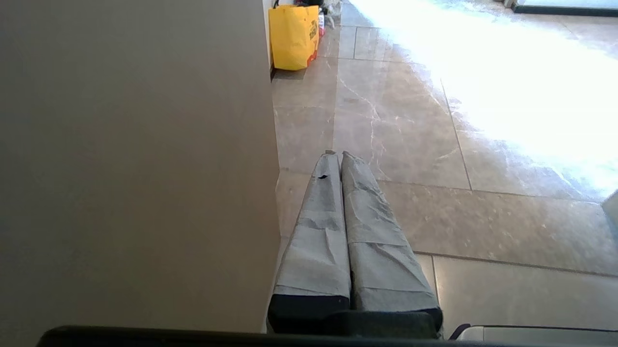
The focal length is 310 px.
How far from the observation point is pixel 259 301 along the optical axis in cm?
66.2

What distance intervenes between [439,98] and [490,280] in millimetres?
826

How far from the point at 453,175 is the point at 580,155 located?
1.611ft

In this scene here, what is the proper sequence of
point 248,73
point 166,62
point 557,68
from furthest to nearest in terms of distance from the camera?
point 557,68 → point 248,73 → point 166,62

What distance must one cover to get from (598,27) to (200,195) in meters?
2.574

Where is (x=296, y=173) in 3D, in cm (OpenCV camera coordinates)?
(-4.0, -1.6, 103.7)

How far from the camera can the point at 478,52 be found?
64.26 inches

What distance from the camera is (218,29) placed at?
0.361m

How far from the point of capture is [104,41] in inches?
7.32

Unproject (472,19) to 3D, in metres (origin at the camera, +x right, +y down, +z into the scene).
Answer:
(1.031, -0.999, 1.952)

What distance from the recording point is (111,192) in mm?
202

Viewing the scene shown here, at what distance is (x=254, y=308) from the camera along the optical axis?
628mm

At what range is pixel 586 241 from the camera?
0.856 meters

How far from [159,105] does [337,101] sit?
113.1 cm

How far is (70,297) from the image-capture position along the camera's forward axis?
17.6cm

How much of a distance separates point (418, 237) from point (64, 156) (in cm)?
84.5

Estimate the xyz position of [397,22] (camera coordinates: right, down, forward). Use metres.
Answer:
(0.542, -0.949, 1.902)

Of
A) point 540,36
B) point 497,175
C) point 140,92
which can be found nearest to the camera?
point 140,92

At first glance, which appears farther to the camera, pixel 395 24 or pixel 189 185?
pixel 395 24

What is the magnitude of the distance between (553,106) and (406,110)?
2.065 ft

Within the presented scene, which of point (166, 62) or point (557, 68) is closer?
point (166, 62)

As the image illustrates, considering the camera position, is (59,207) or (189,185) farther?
(189,185)

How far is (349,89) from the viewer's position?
1387mm
